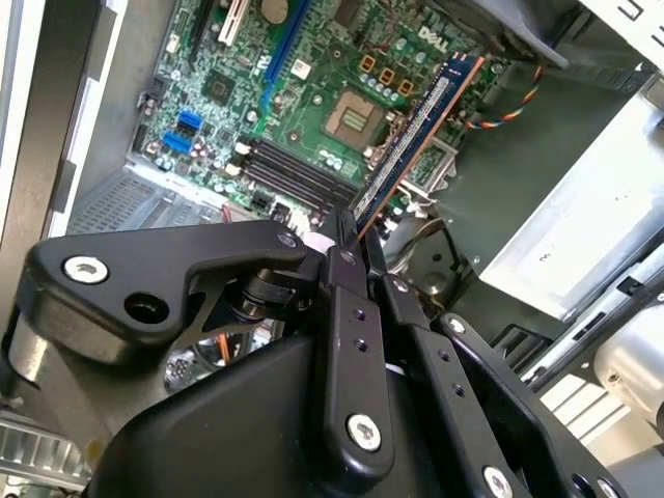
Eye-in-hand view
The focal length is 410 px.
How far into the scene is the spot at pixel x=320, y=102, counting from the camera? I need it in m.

0.340 m

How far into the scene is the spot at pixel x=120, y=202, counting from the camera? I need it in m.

0.325 m

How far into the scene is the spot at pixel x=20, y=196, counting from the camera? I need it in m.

0.211 m

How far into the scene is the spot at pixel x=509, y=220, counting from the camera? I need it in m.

0.259 m

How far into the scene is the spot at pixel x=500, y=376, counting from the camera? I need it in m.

0.101 m

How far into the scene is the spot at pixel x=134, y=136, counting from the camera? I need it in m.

0.350 m

